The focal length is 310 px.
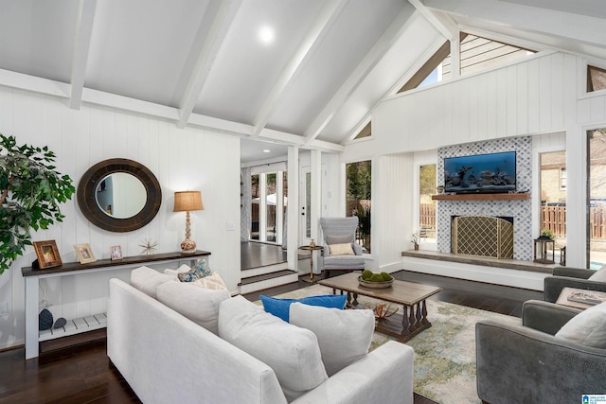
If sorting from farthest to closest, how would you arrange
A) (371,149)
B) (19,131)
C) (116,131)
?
1. (371,149)
2. (116,131)
3. (19,131)

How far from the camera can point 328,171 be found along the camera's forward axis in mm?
6777

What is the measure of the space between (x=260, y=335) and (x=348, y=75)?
455 centimetres

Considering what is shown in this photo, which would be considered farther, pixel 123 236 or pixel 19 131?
pixel 123 236

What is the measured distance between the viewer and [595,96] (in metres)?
3.97

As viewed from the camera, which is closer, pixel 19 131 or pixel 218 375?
pixel 218 375

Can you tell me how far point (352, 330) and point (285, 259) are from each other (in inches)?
186

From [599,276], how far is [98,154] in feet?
17.4

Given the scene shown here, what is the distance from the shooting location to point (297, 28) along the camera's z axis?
3.76 metres

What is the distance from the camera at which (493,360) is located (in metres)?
1.94

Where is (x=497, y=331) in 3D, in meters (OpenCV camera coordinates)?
(1.22, 0.81, 1.93)

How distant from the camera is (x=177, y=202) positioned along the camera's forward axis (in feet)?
13.0

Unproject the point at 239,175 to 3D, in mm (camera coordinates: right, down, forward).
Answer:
(-1003, -416, 4840)

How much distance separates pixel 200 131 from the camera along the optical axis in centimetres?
441

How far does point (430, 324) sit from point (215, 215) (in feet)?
10.4

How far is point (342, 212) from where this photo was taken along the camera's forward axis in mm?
6723

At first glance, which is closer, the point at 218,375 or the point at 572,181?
the point at 218,375

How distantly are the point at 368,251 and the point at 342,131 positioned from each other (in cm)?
251

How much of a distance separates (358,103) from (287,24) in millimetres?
2522

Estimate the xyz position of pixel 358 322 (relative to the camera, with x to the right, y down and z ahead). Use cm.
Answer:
(27, 58, 149)

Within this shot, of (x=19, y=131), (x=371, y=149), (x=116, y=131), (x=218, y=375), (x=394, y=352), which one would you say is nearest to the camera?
(x=218, y=375)

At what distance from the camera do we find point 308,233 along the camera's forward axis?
21.9ft

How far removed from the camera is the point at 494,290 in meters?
4.73
